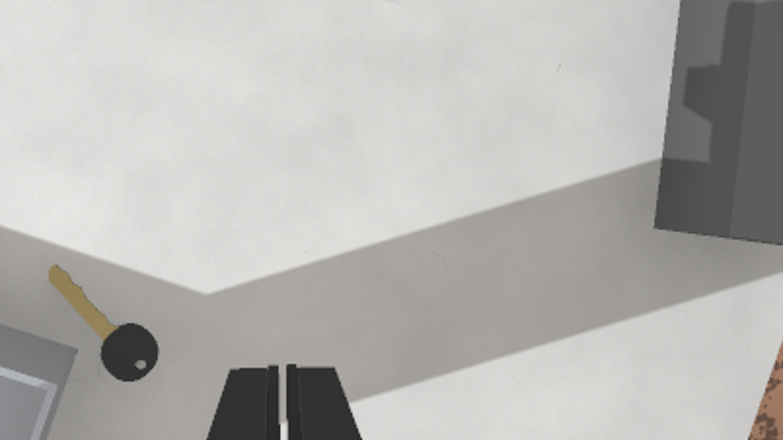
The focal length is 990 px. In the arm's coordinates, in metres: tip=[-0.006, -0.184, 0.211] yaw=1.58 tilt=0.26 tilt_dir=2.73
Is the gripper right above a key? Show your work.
Key: at (115, 339)
Where the gripper would land: (218, 270)
Error right in the picture ≈ -0.038 m
Error up in the picture ≈ -0.025 m
Picture right, in the arm's axes = (cos(yaw), sin(yaw)) = (cos(1.58), sin(1.58)) = (-0.009, 1.000)
Picture up, in the arm's axes = (-sin(yaw), cos(yaw)) = (-1.000, -0.009)
Move = error right × picture right + error up × picture up = -0.038 × (-0.009, 1.000) + (-0.025) × (-1.000, -0.009) = (0.025, -0.038) m
Target = tip + move = (-0.006, -0.184) + (0.025, -0.038) = (0.019, -0.222) m
Distance to move = √(0.025² + (-0.038)²) = 0.045 m
Lined up (within 0.02 m)? 0.045 ≥ 0.02, so no
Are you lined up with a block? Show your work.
Block: at (780, 92)
Where the gripper would land: (218, 270)
Error right in the picture ≈ 0.193 m
Error up in the picture ≈ 0.059 m
Picture right, in the arm's axes = (cos(yaw), sin(yaw)) = (cos(1.58), sin(1.58)) = (-0.009, 1.000)
Picture up, in the arm's axes = (-sin(yaw), cos(yaw)) = (-1.000, -0.009)
Move = error right × picture right + error up × picture up = 0.193 × (-0.009, 1.000) + 0.059 × (-1.000, -0.009) = (-0.061, 0.192) m
Target = tip + move = (-0.006, -0.184) + (-0.061, 0.192) = (-0.067, 0.008) m
Distance to move = √((-0.061)² + 0.192²) = 0.201 m
Lined up (within 0.02 m)? 0.201 ≥ 0.02, so no
